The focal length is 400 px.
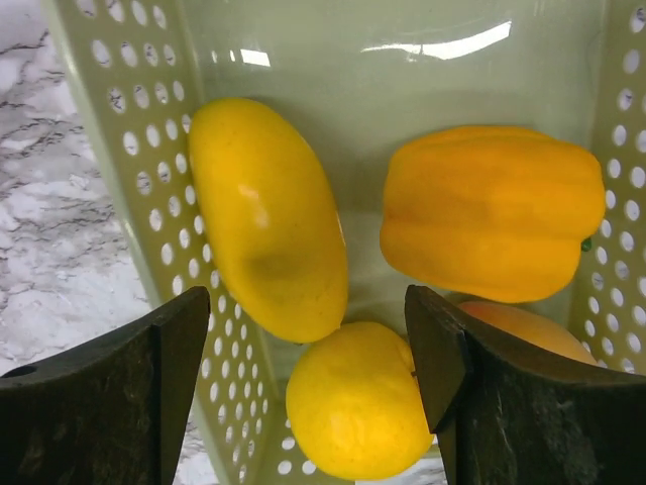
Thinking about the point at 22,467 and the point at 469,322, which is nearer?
the point at 22,467

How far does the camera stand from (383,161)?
0.673ft

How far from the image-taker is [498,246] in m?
0.151

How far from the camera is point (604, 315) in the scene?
0.202 metres

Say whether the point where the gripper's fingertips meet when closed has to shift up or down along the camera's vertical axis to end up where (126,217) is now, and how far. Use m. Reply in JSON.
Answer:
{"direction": "up", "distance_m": 0.028}

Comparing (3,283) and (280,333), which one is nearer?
(280,333)

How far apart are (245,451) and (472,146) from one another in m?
0.192

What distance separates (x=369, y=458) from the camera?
0.615 ft

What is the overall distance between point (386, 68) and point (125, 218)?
0.133 m

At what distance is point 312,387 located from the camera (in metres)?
0.197

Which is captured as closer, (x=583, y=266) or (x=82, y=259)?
(x=583, y=266)

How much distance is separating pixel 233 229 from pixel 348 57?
0.098 metres

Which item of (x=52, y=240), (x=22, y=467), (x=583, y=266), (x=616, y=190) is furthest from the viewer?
(x=52, y=240)

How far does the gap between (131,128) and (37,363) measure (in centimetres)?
9.0

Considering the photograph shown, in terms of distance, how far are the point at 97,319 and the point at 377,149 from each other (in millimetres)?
215

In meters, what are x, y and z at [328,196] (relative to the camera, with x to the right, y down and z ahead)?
(0.002, -0.021, 0.175)

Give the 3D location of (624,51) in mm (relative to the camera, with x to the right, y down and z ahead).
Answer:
(125, -81, 164)

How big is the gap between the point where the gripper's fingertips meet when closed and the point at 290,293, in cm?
2.7

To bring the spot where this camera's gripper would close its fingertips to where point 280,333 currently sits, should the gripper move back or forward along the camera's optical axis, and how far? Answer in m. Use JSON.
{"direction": "forward", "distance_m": 0.042}

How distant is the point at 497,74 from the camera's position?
0.185 metres

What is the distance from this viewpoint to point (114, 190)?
13.5 centimetres

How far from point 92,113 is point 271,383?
19.3 centimetres

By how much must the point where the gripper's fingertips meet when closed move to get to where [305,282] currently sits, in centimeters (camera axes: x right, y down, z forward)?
(-0.2, -0.2, 2.4)

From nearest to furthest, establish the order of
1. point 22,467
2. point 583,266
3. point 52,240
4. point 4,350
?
point 22,467, point 583,266, point 52,240, point 4,350

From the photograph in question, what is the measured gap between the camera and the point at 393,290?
0.237m

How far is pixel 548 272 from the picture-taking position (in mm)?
154

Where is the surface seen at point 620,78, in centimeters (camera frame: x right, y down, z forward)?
(12.7, -7.1, 16.9)
